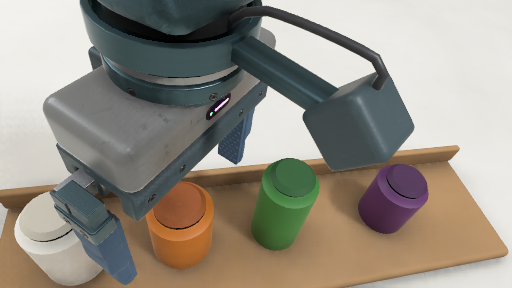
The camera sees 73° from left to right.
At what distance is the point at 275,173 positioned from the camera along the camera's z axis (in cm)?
27.3

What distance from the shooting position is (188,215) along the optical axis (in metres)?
0.264

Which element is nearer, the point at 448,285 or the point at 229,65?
the point at 229,65

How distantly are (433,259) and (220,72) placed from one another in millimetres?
324

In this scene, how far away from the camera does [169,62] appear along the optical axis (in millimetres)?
118

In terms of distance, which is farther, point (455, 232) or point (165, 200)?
point (455, 232)

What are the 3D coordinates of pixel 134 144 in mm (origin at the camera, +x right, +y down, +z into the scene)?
(-44, 0, 125)

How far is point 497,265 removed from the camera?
37.2 cm

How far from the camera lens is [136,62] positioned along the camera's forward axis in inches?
4.69

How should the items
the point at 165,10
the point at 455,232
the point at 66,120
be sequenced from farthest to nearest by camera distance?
1. the point at 455,232
2. the point at 66,120
3. the point at 165,10

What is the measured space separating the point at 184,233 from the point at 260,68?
18.1cm

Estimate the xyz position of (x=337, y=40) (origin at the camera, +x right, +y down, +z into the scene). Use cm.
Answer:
(2.4, -3.0, 10.2)

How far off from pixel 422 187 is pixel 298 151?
15.9 centimetres

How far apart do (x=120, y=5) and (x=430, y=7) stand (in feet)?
2.645

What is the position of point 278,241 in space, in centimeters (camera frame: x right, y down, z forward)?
(2.1, 8.9, 31.5)

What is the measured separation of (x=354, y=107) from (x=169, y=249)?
0.223m

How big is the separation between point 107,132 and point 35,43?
1.601ft

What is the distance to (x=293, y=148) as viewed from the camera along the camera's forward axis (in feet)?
1.447

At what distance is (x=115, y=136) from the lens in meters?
0.125

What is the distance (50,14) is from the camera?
55.6 centimetres

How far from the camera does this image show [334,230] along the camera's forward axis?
35.7 cm

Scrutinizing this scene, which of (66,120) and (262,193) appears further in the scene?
(262,193)

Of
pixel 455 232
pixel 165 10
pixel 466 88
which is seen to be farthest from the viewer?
pixel 466 88
